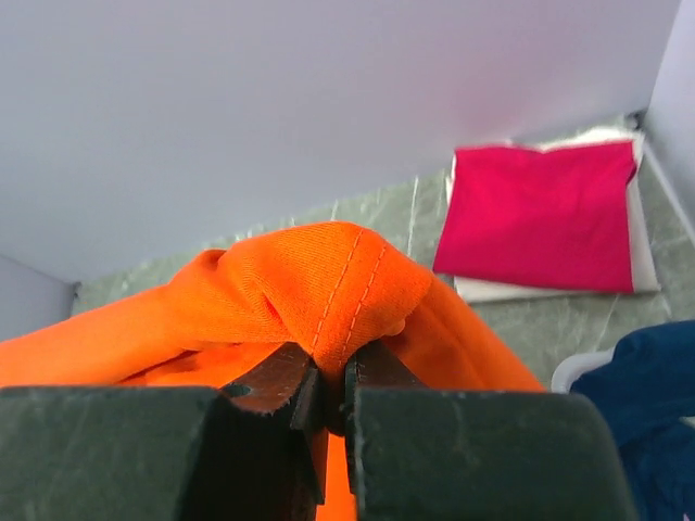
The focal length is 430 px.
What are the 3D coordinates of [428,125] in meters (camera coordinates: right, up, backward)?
(0.108, 0.199, -0.637)

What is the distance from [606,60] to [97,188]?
78.0cm

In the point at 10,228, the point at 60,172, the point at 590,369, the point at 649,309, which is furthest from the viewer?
the point at 10,228

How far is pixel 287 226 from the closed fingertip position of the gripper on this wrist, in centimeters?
66.6

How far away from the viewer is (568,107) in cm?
62.9

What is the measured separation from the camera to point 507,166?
0.59 m

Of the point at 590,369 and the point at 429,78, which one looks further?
the point at 429,78

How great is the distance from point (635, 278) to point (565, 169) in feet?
0.53

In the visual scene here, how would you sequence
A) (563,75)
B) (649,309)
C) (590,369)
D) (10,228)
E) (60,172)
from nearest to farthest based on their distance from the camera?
(590,369) < (649,309) < (563,75) < (60,172) < (10,228)

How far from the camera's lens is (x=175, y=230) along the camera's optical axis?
820mm

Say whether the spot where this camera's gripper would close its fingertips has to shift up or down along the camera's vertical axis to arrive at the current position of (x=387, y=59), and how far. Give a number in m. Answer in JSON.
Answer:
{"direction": "up", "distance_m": 0.267}

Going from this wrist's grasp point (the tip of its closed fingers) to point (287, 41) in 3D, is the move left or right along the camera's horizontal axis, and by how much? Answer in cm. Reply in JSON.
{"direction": "left", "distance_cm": 7.5}

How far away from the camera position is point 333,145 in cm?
65.6

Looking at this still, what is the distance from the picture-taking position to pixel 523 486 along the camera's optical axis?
0.03 meters

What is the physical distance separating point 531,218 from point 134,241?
726 mm

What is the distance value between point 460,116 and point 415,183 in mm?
142

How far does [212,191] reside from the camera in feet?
2.38

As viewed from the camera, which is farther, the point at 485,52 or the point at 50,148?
the point at 50,148

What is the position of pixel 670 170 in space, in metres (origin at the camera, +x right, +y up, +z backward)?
(0.454, 0.127, -0.610)

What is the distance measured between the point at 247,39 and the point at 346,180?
11.53 inches

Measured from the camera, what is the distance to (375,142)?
657mm

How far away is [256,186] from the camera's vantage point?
2.373ft

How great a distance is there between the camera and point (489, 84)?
578 millimetres

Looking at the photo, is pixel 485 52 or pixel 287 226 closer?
pixel 485 52

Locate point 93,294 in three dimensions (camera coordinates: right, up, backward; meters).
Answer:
(-0.567, -0.078, -0.915)

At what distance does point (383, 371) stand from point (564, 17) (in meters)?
0.57

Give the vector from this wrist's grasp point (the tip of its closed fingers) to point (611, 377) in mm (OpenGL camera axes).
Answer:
(262, -101, -276)
